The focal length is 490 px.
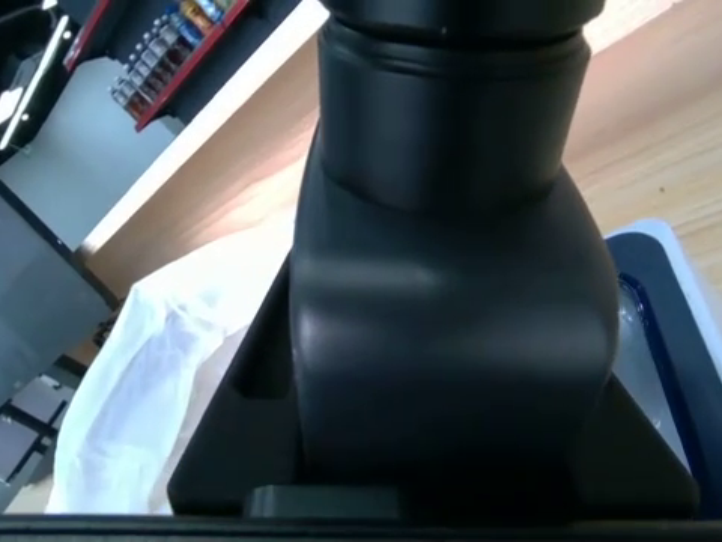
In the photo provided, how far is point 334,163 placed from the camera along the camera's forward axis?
0.212 ft

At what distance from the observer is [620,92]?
32.7 cm

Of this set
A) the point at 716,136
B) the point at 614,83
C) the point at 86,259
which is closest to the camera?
the point at 716,136

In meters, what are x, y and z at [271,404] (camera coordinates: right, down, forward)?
(-0.014, 0.021, 0.079)

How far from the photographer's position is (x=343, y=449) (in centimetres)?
6.5

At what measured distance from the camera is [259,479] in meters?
0.07

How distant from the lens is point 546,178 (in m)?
0.06

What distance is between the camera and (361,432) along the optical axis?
0.206ft

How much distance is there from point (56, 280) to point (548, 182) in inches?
25.20

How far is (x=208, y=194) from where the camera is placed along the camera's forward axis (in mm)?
589

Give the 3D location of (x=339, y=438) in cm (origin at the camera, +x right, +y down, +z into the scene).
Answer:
(-0.3, 2.1, 6.4)

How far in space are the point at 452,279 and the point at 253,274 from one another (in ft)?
1.23

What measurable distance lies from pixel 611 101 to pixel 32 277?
62.6 cm

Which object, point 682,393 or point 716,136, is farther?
point 716,136

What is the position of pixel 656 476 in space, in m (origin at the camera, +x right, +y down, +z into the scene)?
(0.042, 0.029, 0.069)

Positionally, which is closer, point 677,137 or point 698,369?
point 698,369

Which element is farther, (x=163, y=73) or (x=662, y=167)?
(x=163, y=73)

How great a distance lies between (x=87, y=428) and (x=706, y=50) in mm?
480

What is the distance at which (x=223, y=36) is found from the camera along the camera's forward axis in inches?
83.03

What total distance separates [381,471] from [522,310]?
1.18 inches

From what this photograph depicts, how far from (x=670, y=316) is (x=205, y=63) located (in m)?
2.44

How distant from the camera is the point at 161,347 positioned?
16.51 inches

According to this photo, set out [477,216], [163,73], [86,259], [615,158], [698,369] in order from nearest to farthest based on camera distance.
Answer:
1. [477,216]
2. [698,369]
3. [615,158]
4. [86,259]
5. [163,73]
